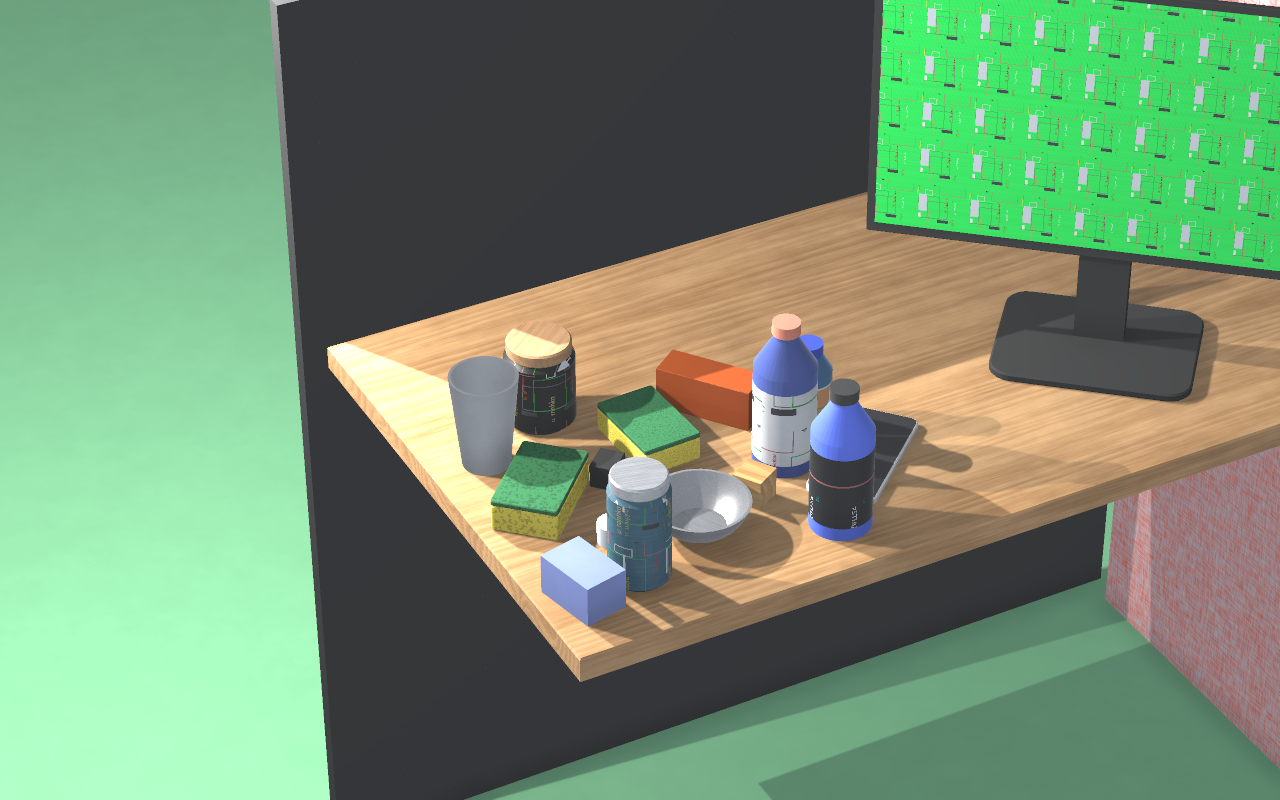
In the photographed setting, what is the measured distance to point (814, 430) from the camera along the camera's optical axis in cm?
347.0

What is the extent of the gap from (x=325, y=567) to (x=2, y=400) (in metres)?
1.190

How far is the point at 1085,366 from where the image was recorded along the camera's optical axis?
3.754 metres

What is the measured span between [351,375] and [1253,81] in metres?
1.011

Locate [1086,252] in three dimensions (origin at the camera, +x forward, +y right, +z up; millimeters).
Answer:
(3728, 480, 159)

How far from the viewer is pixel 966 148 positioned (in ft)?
12.107

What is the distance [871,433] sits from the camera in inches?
136.41

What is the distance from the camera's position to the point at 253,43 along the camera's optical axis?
5.943m

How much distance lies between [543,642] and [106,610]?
716 millimetres

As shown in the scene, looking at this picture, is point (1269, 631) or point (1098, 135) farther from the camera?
point (1269, 631)

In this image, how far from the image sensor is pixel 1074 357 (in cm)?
376.9

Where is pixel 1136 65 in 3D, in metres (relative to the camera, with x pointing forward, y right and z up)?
(3.586, 0.513, 0.346)

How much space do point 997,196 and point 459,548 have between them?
827 millimetres

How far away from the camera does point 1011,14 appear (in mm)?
3587

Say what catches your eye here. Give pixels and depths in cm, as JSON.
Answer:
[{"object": "bowl", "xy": [707, 504], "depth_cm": 356.0}, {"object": "sponge", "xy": [649, 427], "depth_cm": 362.5}]

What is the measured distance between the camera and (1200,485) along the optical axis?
437.3cm

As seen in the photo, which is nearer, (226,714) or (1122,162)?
(1122,162)

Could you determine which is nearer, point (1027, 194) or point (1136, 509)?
point (1027, 194)
